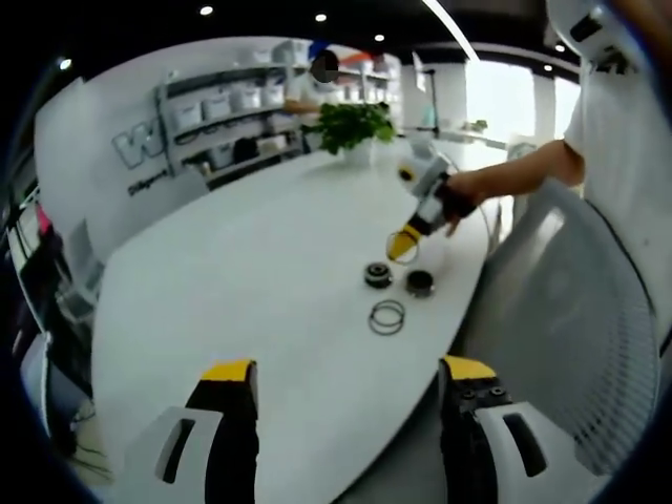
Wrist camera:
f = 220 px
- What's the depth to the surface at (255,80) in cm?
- 194.9 cm.
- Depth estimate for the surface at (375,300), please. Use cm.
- 30.3 cm.
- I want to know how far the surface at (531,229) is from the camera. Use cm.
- 24.2 cm.
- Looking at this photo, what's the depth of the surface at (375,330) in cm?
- 26.4 cm.
